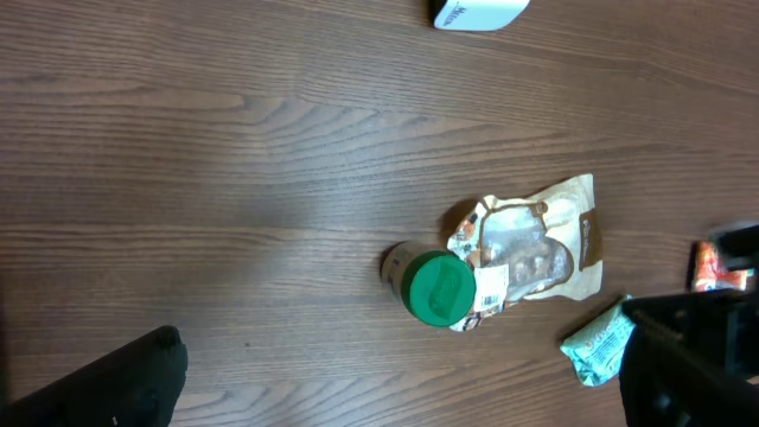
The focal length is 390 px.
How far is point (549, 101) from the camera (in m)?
0.456
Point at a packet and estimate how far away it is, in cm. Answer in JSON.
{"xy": [525, 241], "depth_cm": 42.8}
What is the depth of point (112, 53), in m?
0.323
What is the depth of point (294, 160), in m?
0.374
